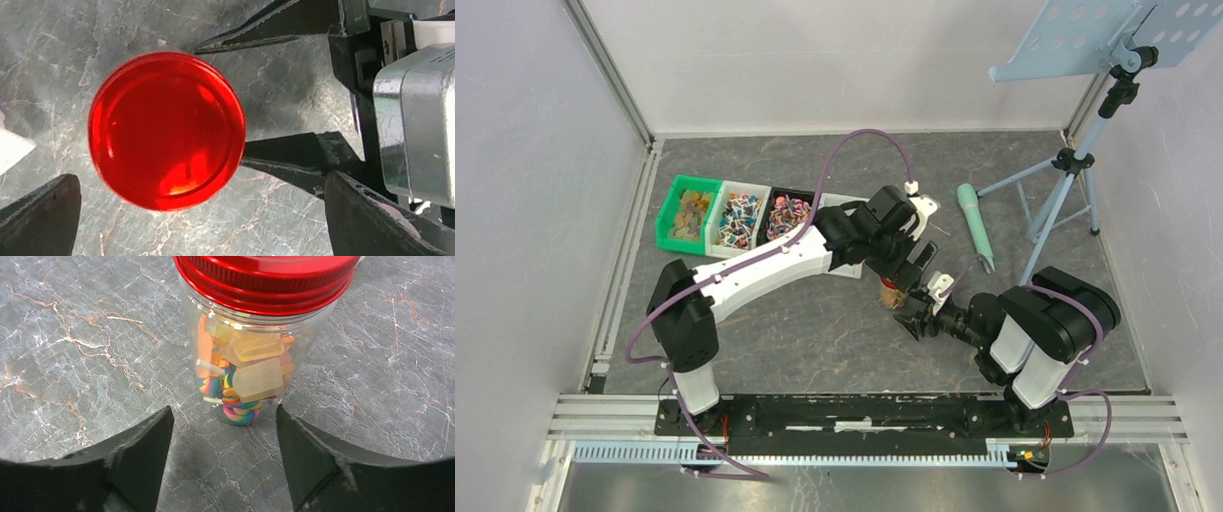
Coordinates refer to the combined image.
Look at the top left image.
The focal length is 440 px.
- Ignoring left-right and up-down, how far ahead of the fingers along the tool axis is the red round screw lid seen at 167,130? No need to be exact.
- 3 cm from the fingertips.
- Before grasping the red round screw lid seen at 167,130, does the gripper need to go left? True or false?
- True.
